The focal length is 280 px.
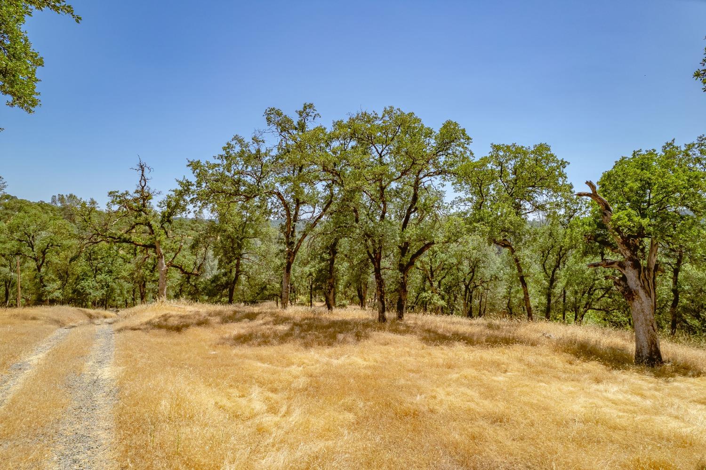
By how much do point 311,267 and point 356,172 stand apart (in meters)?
12.3

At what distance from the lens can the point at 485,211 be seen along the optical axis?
666 inches

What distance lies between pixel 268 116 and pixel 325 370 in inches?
786

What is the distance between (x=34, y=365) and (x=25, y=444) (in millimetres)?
8882

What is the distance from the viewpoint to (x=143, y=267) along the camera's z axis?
34.0 m

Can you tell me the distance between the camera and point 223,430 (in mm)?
6465

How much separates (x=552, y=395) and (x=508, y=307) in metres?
43.2

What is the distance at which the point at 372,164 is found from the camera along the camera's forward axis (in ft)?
62.2

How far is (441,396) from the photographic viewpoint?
8773mm

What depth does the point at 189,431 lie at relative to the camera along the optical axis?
6.16 metres

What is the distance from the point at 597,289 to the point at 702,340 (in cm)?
1664

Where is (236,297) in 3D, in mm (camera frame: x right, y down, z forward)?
(-21321, 11411, 50156)

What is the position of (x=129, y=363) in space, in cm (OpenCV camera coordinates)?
(-901, 519, 1108)

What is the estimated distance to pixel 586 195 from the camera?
1255 centimetres

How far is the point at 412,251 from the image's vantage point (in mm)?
19688

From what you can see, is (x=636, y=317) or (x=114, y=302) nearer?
(x=636, y=317)

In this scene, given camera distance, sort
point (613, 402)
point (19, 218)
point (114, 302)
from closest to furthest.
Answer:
point (613, 402), point (19, 218), point (114, 302)

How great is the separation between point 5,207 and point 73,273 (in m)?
56.7

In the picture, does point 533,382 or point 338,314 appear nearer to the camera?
point 533,382

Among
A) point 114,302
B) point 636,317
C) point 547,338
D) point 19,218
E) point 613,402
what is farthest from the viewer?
point 114,302

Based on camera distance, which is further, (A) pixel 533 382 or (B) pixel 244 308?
(B) pixel 244 308

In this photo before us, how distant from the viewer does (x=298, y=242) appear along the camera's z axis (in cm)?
2264

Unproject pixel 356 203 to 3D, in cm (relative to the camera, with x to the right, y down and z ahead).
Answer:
(24, -213, 1886)
